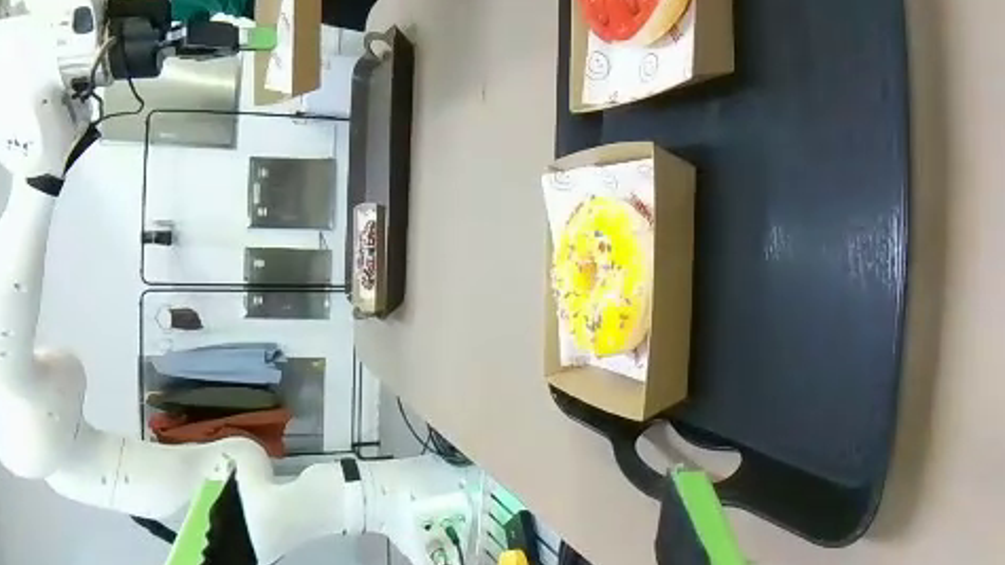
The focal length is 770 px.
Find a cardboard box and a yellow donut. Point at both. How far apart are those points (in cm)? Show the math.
Cardboard box: pixel (633, 398), depth ≈ 39.2 cm
Yellow donut: pixel (606, 248), depth ≈ 41.4 cm
Offset across the image ≈ 8.0 cm
Depth offset = 41.4 − 39.2 = 2.2 cm
Straight-line distance = √(offset across the image² + depth offset²) = √(8.0² + 2.2²) = 8.3 cm
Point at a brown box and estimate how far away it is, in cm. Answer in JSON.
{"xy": [299, 37], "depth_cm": 68.6}
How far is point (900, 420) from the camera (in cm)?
26.1
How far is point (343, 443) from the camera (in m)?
4.48
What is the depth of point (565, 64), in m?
0.49
